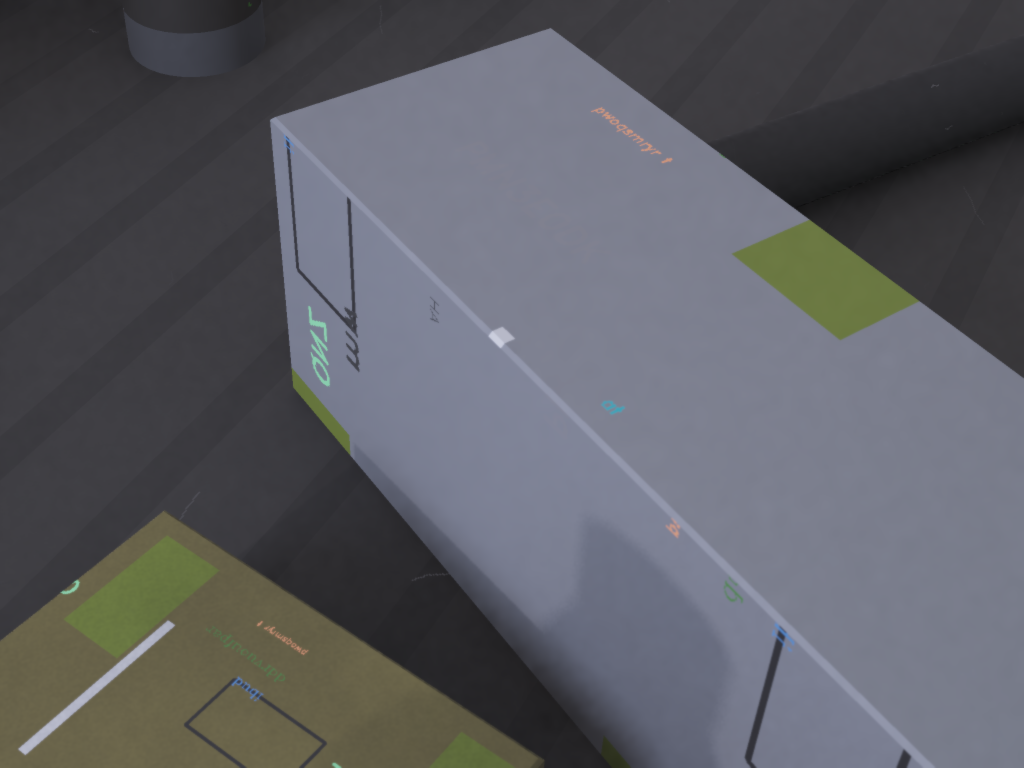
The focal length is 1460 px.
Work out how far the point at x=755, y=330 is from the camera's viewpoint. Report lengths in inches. 10.0
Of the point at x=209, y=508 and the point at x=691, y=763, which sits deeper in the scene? point at x=209, y=508
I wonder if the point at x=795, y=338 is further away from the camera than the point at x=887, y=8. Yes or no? no
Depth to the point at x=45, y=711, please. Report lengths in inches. 9.7
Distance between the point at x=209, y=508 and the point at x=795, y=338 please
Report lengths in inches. 5.4
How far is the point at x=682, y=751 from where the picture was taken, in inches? 9.8
